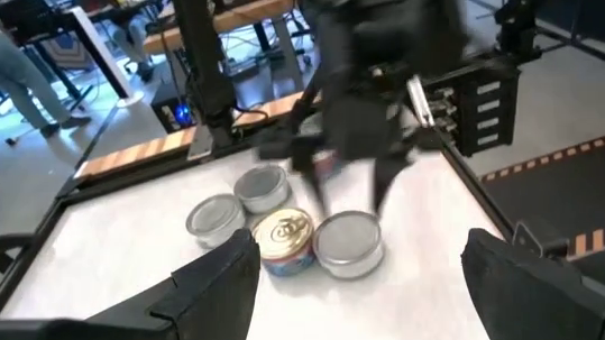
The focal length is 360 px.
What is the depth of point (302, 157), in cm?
35.2
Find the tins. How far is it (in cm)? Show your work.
Location: (284, 232)
Edge pixels: (276, 209), (297, 272)
Apparent size = √((297 - 276)² + (272 - 209)²) = 66 px
Actual size ≈ 9.0 cm
Distance from the camera = focal length · actual size / apparent size = 360 · 9.0 / 66 = 49.1 cm
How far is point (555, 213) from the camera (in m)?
1.47
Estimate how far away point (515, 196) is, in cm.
159.4
